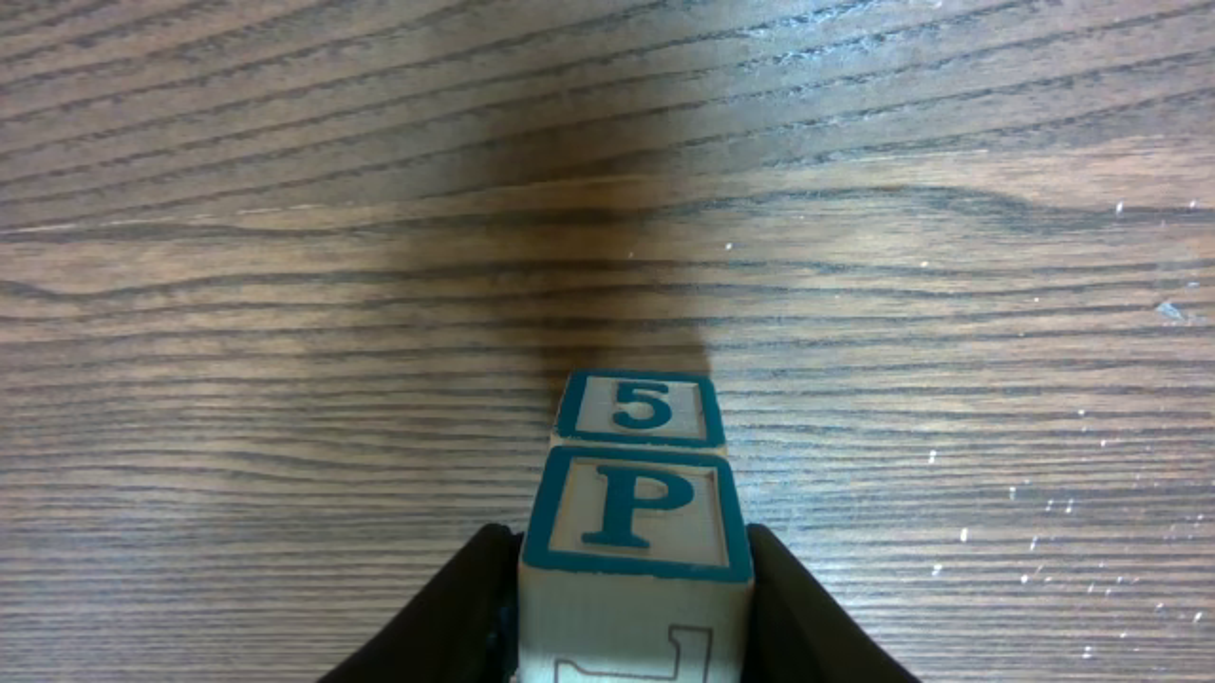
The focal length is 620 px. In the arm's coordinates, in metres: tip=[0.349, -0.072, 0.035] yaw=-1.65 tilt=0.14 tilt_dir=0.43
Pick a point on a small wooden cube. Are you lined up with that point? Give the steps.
Small wooden cube: pixel (631, 408)
Going straight down, the gripper lands at: (603, 560)
Error right in the picture ≈ 0.004 m
Error up in the picture ≈ 0.014 m
Picture right, in the arm's axes = (cos(yaw), sin(yaw)) = (cos(-1.65), sin(-1.65)) = (-0.079, -0.997)
Picture up, in the arm's axes = (-sin(yaw), cos(yaw)) = (0.997, -0.079)
Move = error right × picture right + error up × picture up = 0.004 × (-0.079, -0.997) + 0.014 × (0.997, -0.079) = (0.014, -0.005) m
Target = tip + move = (0.349, -0.072) + (0.014, -0.005) = (0.363, -0.077) m
Distance to move = √(0.014² + (-0.005)²) = 0.015 m
Lined up (within 0.02 m)? 0.015 < 0.02, so yes
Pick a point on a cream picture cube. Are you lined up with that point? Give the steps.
Cream picture cube: pixel (635, 560)
Going straight down, the gripper lands at: (603, 560)
Error right in the picture ≈ 0.005 m
Error up in the picture ≈ 0.012 m
Picture right, in the arm's axes = (cos(yaw), sin(yaw)) = (cos(-1.65), sin(-1.65)) = (-0.079, -0.997)
Picture up, in the arm's axes = (-sin(yaw), cos(yaw)) = (0.997, -0.079)
Move = error right × picture right + error up × picture up = 0.005 × (-0.079, -0.997) + 0.012 × (0.997, -0.079) = (0.012, -0.006) m
Target = tip + move = (0.349, -0.072) + (0.012, -0.006) = (0.361, -0.078) m
Distance to move = √(0.012² + (-0.006)²) = 0.013 m
Lined up (within 0.02 m)? 0.013 < 0.02, so yes
